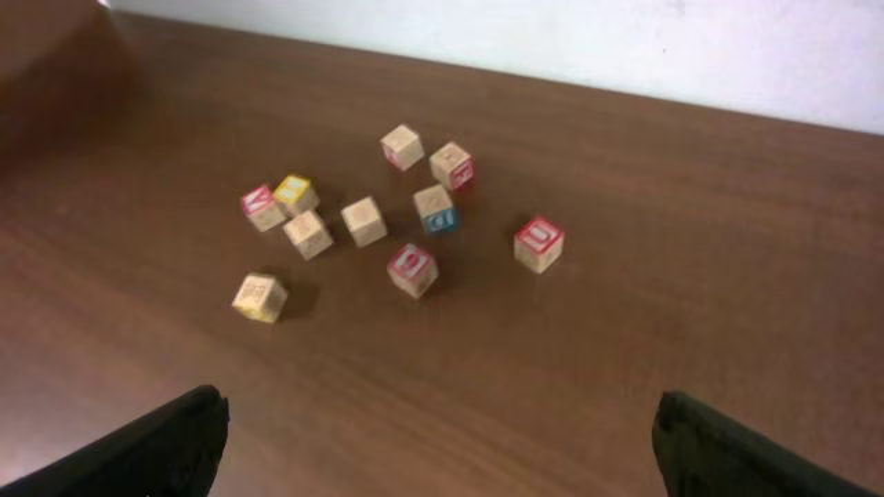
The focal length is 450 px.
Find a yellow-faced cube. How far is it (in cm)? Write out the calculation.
Position in the image: (258, 301)
Endpoints: (251, 317), (271, 276)
Span in the image = √((271 − 251)² + (317 − 276)²) = 46 px
True span ≈ 4.0 cm
Distance = focal length × true span ÷ span in the image = 450 × 4.0 ÷ 46 = 39.1 cm
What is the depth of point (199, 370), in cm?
39.3
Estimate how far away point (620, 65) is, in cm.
49.3
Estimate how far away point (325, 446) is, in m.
0.341
